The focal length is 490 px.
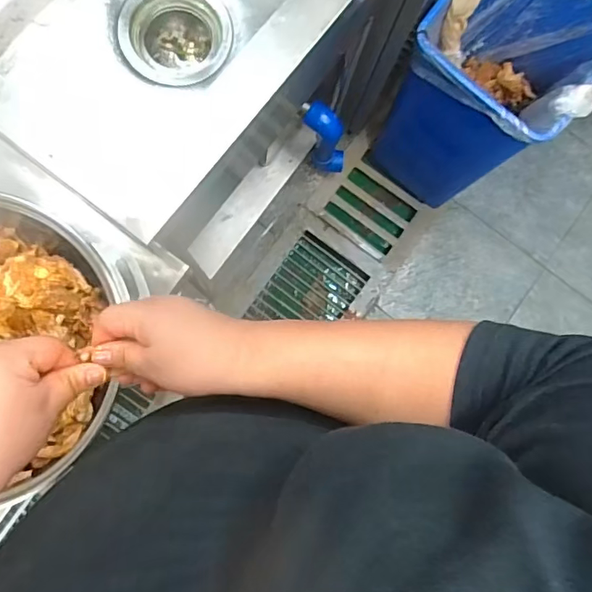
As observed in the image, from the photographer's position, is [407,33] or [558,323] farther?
[558,323]

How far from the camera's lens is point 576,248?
157.2cm

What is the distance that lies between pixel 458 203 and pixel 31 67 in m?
1.207

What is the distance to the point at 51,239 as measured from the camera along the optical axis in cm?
57.6

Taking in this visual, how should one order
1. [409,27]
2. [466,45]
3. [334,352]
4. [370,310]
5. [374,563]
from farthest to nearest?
[370,310] → [466,45] → [409,27] → [334,352] → [374,563]

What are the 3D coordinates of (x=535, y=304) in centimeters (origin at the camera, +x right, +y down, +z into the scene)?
(75.4, 2.8, 153.2)

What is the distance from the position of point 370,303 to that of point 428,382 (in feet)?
3.791

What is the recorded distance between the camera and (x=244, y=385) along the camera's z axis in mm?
370

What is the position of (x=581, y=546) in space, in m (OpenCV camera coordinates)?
(0.105, 0.093, 0.177)

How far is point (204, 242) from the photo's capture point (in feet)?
4.070

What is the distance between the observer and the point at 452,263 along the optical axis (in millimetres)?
1529

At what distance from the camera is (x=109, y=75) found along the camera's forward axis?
82.3cm

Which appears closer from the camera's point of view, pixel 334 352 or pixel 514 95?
pixel 334 352

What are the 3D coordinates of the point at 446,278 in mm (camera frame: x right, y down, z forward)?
(466, -53, 1517)

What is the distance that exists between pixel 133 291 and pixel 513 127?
2.585ft

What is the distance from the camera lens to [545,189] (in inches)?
63.56

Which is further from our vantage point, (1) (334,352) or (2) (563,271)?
(2) (563,271)

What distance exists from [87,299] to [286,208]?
998 mm

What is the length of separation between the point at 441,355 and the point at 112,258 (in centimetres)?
35.5

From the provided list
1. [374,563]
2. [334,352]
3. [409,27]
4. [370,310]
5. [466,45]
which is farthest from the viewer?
[370,310]

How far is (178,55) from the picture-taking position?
922 millimetres

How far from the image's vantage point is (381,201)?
156.4 cm

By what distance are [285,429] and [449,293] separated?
49.73 inches
